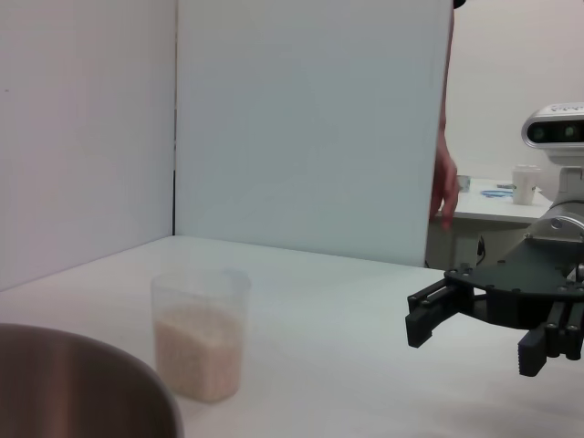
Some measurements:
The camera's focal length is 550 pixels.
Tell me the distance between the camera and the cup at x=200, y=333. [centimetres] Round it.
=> It's 37 centimetres away.
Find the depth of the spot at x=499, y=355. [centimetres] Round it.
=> About 49 centimetres from the camera.
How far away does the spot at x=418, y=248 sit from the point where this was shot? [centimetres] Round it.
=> It's roughly 79 centimetres from the lens.
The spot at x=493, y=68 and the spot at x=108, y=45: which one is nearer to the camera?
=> The spot at x=108, y=45 is closer.
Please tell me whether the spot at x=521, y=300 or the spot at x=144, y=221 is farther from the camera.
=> That's the spot at x=144, y=221.
